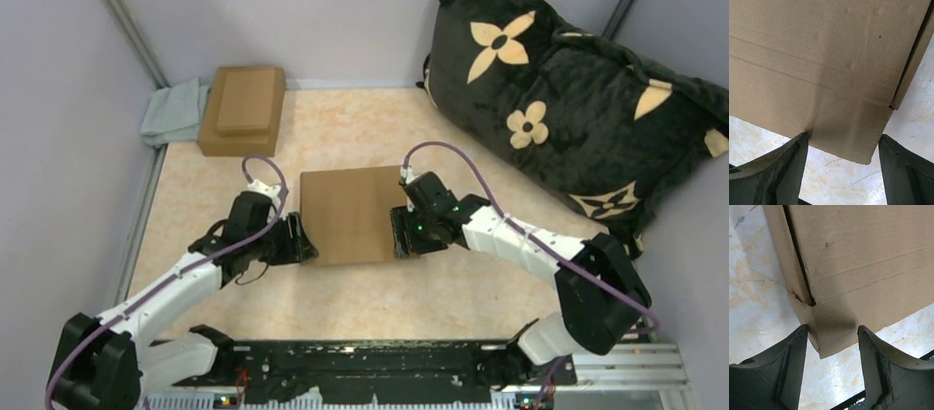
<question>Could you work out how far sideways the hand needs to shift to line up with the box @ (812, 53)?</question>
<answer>left: 1.7 centimeters</answer>
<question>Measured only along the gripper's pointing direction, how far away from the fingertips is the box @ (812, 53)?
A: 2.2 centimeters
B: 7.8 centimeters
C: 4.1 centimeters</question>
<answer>A</answer>
